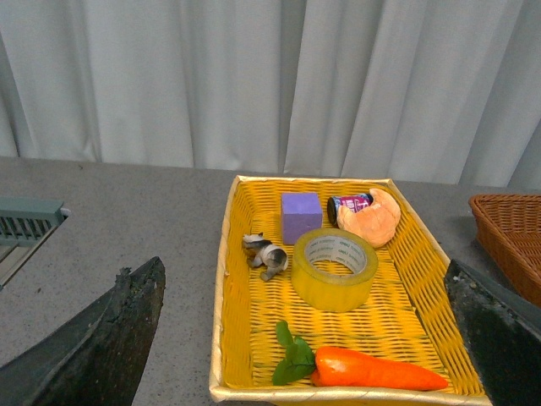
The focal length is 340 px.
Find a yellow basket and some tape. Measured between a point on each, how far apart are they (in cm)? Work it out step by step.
Yellow basket: pixel (404, 323), depth ≈ 41.3 cm
Tape: pixel (339, 293), depth ≈ 40.4 cm
Difference across the image ≈ 9.1 cm
Depth difference = 41.3 - 40.4 = 0.9 cm
Distance = √(difference across the image² + depth difference²) = √(9.1² + 0.9²) = 9.1 cm
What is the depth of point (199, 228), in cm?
56.0
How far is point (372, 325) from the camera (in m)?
0.412
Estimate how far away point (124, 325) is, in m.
0.077
